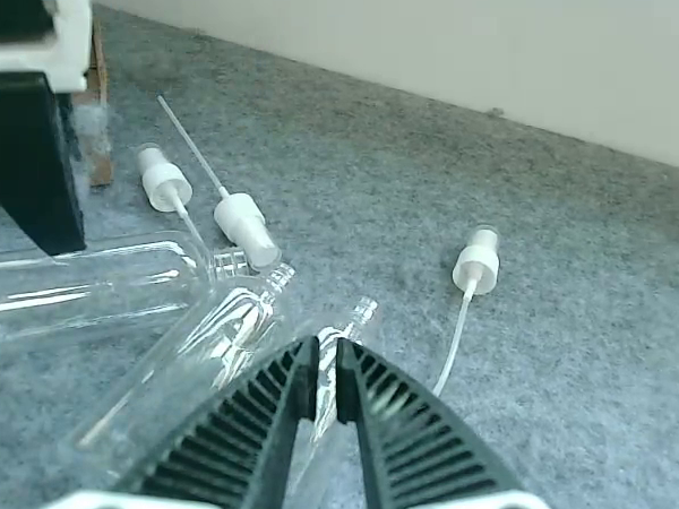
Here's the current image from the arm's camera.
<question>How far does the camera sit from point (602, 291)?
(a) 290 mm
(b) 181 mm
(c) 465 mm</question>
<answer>(a)</answer>
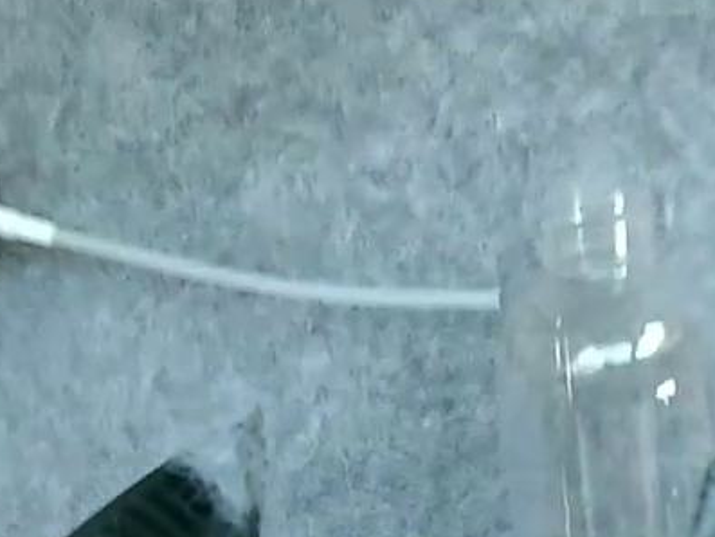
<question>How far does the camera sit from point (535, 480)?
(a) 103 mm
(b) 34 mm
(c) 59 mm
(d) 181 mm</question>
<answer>(d)</answer>
